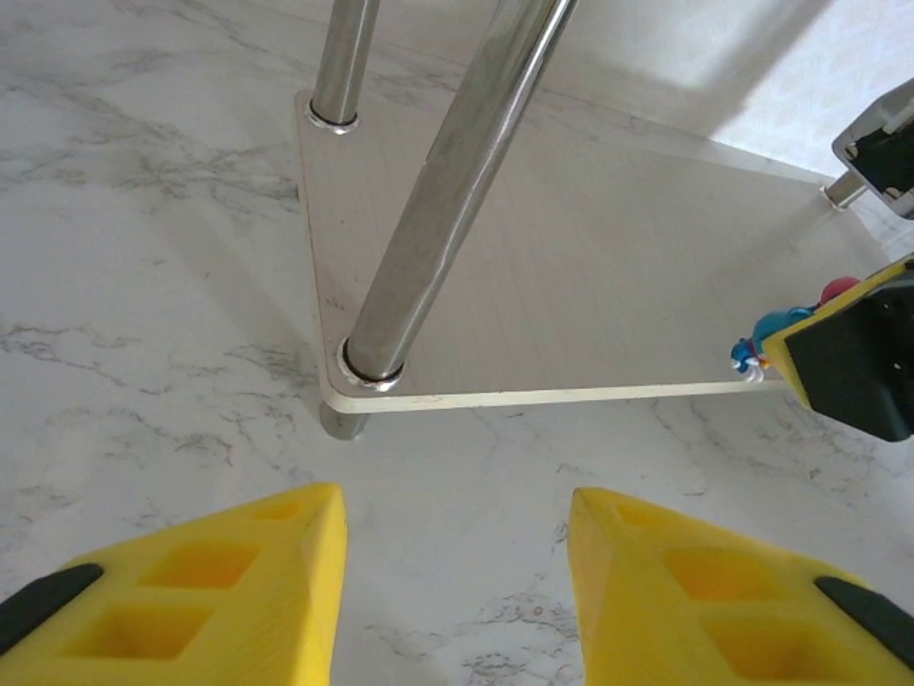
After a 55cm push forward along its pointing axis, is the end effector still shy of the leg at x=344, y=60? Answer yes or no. no
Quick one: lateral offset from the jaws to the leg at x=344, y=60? It's 6.1cm to the left.
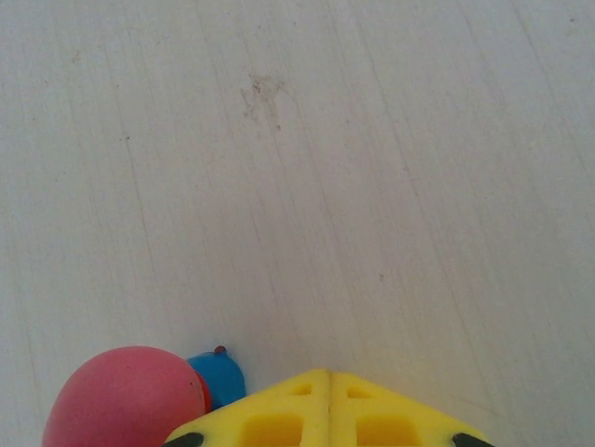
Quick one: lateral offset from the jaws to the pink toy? It's 3.7cm to the left.
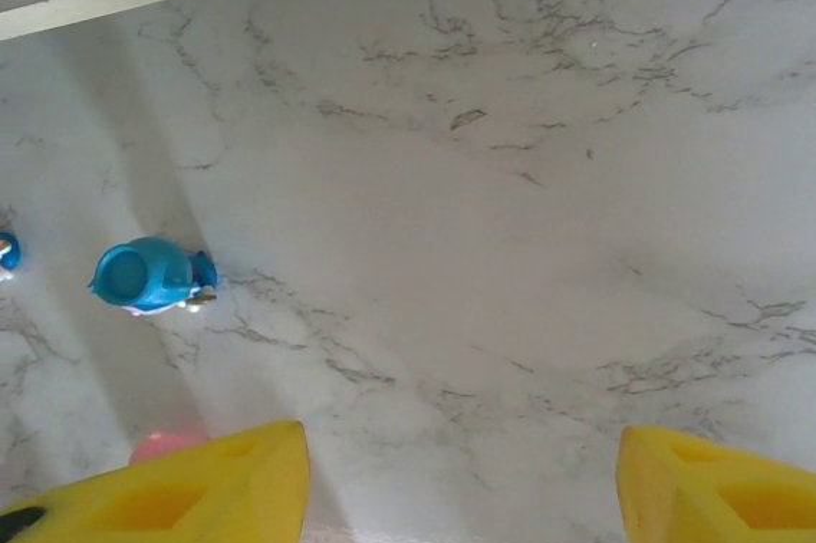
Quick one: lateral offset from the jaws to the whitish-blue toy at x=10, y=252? It's 21.1cm to the left.
